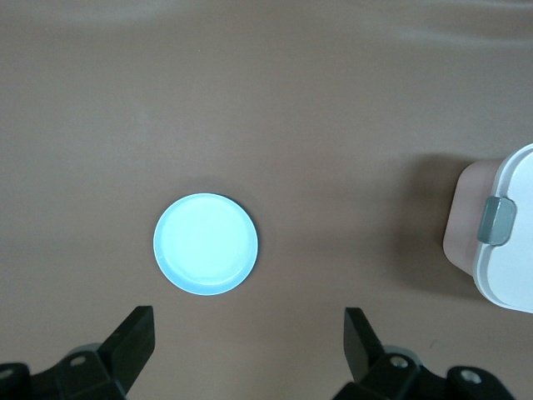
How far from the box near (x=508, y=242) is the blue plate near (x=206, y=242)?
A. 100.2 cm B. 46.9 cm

B.

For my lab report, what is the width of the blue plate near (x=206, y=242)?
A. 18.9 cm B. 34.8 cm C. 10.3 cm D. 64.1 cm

A.

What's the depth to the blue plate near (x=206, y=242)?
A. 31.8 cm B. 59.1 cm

B.

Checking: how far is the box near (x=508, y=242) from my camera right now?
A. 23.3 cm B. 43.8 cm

B.

